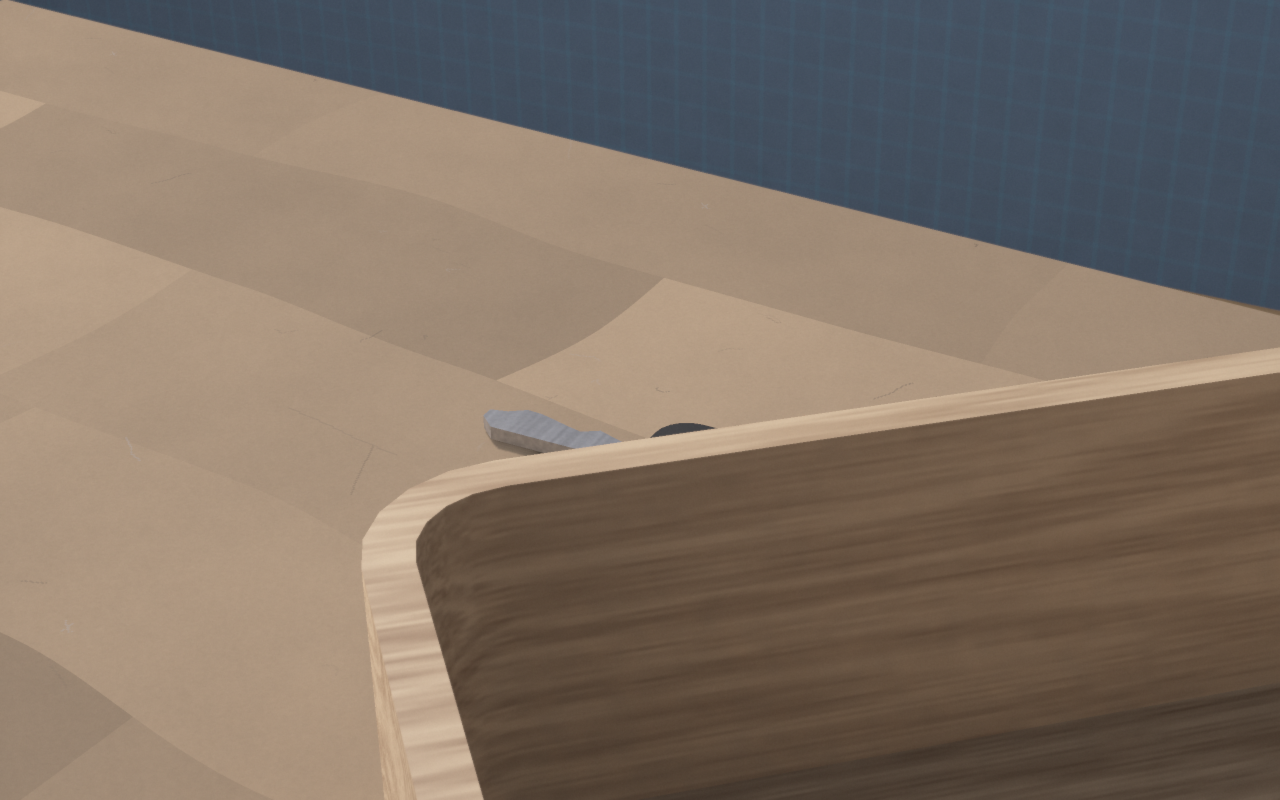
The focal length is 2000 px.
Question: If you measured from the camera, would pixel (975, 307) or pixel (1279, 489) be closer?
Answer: pixel (1279, 489)

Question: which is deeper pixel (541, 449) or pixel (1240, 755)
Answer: pixel (541, 449)

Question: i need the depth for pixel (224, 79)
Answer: 0.481 m

